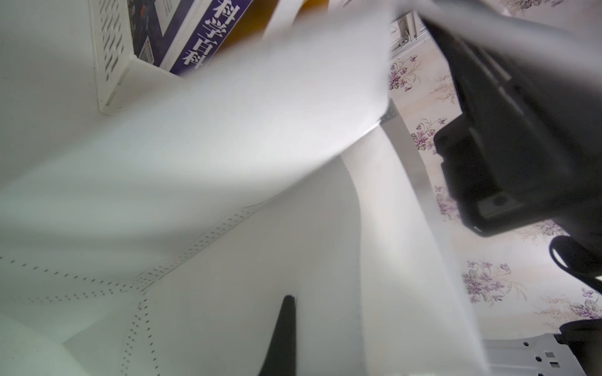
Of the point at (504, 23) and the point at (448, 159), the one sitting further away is the point at (448, 159).
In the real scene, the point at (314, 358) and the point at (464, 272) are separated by 82.7 centimetres, point to point.
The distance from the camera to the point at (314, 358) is 6.1 centimetres.
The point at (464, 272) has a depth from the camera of 66.6 centimetres.
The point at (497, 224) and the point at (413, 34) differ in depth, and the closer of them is the point at (497, 224).
